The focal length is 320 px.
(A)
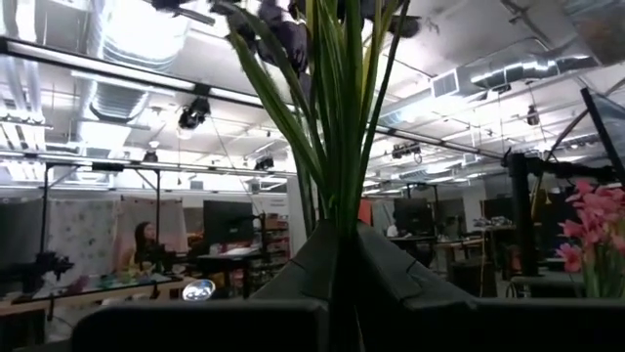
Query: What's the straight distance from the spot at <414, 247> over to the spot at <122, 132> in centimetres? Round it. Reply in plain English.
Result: The distance from the spot at <414, 247> to the spot at <122, 132> is 415 cm.
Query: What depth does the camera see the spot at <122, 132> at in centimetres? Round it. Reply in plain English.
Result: In camera coordinates, the spot at <122, 132> has a depth of 404 cm.
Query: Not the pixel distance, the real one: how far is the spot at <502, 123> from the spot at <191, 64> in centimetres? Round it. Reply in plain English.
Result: As the crow flies, the spot at <502, 123> to the spot at <191, 64> is 452 cm.
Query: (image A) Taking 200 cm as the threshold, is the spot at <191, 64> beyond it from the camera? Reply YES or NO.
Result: YES
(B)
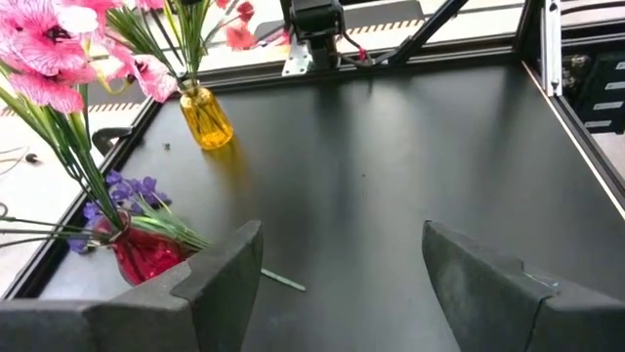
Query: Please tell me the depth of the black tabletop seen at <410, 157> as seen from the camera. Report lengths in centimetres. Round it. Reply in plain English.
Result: The distance between the lens and the black tabletop seen at <410, 157> is 45 cm.
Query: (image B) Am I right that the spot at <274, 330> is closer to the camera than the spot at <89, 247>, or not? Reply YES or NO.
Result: YES
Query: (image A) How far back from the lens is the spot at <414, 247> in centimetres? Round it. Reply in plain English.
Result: The spot at <414, 247> lies at roughly 434 cm from the camera.
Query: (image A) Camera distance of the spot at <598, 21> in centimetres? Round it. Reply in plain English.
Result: Relative to the camera, the spot at <598, 21> sits at a depth of 302 cm.
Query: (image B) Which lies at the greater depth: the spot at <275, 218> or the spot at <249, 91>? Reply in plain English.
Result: Of the spot at <275, 218> and the spot at <249, 91>, the one sitting further away is the spot at <249, 91>.
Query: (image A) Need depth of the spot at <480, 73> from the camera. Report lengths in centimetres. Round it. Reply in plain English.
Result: The spot at <480, 73> appears at a camera distance of 362 cm.
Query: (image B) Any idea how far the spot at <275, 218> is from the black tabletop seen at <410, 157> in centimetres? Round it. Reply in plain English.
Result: In the real scene, the spot at <275, 218> and the black tabletop seen at <410, 157> are separated by 21 cm, point to point.
